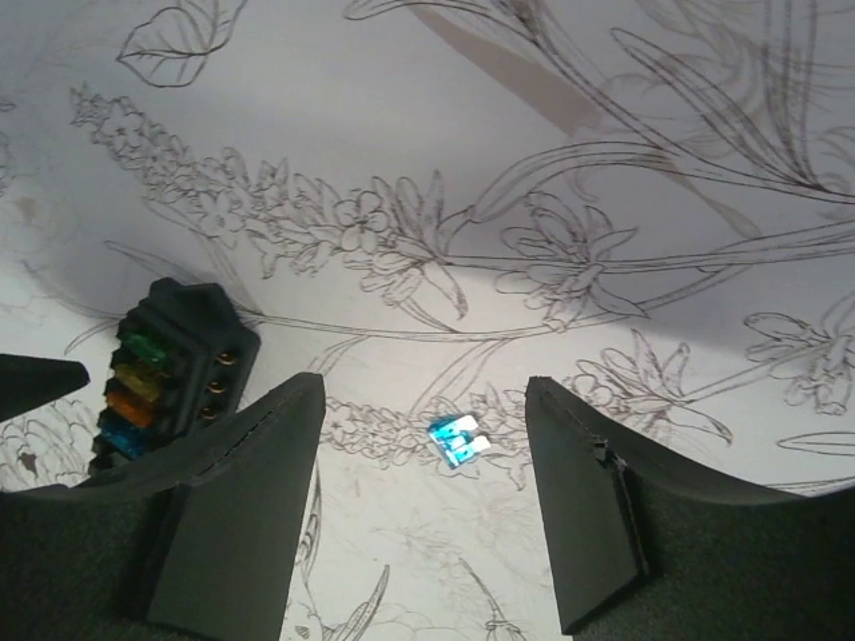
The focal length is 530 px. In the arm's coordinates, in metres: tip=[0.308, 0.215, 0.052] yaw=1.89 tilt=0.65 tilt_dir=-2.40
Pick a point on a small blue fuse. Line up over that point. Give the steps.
Small blue fuse: pixel (456, 437)
Where the gripper would land: (454, 338)
Error right in the image ≈ 0.001 m
Error up in the image ≈ -0.039 m
Image right, in the arm's axes = (cos(yaw), sin(yaw)) = (cos(1.89), sin(1.89)) = (-0.314, 0.949)
Image up, in the arm's axes = (-sin(yaw), cos(yaw)) = (-0.949, -0.314)
Move = error right × image right + error up × image up = 0.001 × (-0.314, 0.949) + (-0.039) × (-0.949, -0.314) = (0.037, 0.013) m
Target = tip + move = (0.308, 0.215) + (0.037, 0.013) = (0.345, 0.228) m
Distance to move = √(0.037² + 0.013²) = 0.039 m
Lined up before the move (within 0.02 m)? 0.039 ≥ 0.02, so no
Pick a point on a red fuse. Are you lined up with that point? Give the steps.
Red fuse: pixel (128, 406)
Where the gripper would land: (454, 338)
Error right in the image ≈ -0.124 m
Error up in the image ≈ -0.030 m
Image right, in the arm's axes = (cos(yaw), sin(yaw)) = (cos(1.89), sin(1.89)) = (-0.314, 0.949)
Image up, in the arm's axes = (-sin(yaw), cos(yaw)) = (-0.949, -0.314)
Move = error right × image right + error up × image up = -0.124 × (-0.314, 0.949) + (-0.030) × (-0.949, -0.314) = (0.067, -0.108) m
Target = tip + move = (0.308, 0.215) + (0.067, -0.108) = (0.375, 0.107) m
Distance to move = √(0.067² + (-0.108)²) = 0.127 m
Lined up (within 0.02 m)? 0.127 ≥ 0.02, so no
